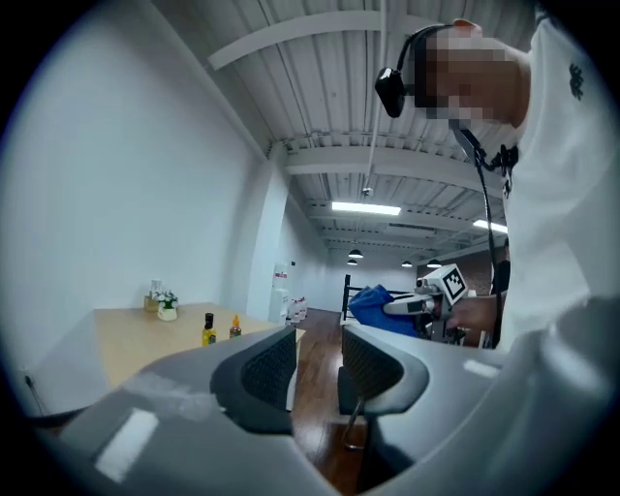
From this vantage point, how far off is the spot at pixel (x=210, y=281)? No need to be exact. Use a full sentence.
The distance between the lens and the spot at pixel (x=210, y=281) is 4 ft.
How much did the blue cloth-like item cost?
The photo can't tell its price.
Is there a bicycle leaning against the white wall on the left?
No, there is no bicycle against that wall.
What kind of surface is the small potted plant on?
It is on a light wood-coloured tabletop.
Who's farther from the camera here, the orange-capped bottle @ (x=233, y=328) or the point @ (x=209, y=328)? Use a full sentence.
Comparing the orange-capped bottle @ (x=233, y=328) with the point @ (x=209, y=328), the object at greater depth is the orange-capped bottle.
